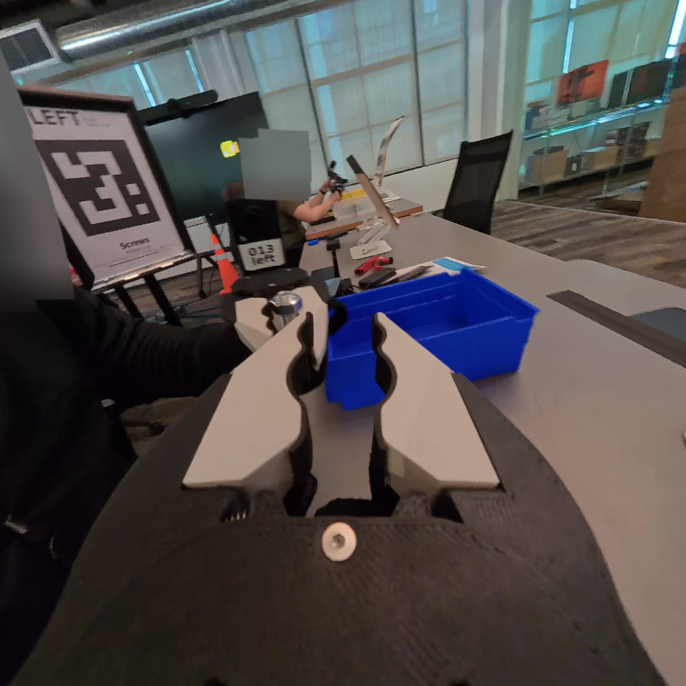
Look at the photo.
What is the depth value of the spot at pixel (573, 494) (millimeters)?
roughly 271 mm
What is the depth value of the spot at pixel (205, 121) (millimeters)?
roughly 3015 mm
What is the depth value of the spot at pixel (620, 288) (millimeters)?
roughly 552 mm
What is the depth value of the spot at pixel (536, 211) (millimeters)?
roughly 3703 mm
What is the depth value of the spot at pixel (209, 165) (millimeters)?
roughly 3187 mm
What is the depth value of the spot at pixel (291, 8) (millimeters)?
roughly 3645 mm
